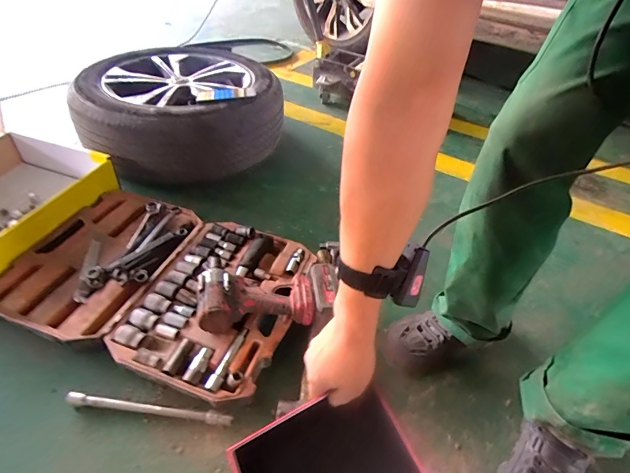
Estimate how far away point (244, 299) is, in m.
0.669
